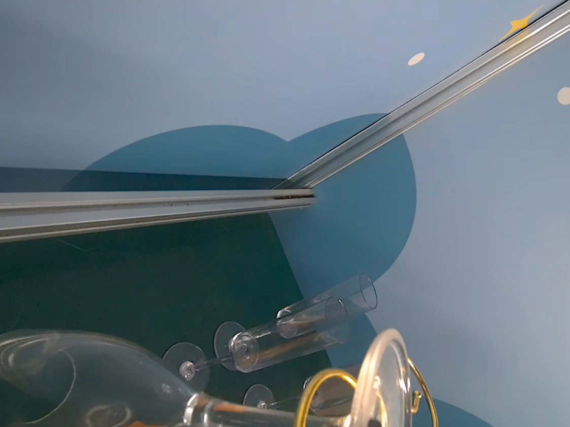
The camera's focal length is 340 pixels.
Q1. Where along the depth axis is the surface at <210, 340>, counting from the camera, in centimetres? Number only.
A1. 50

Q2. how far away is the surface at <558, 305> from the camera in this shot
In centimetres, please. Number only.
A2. 51

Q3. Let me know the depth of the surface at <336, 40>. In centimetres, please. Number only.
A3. 33

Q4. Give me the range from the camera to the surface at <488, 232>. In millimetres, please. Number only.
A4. 560

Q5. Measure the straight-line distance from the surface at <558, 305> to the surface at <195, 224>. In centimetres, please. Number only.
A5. 63

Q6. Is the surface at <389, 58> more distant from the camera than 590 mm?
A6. nope

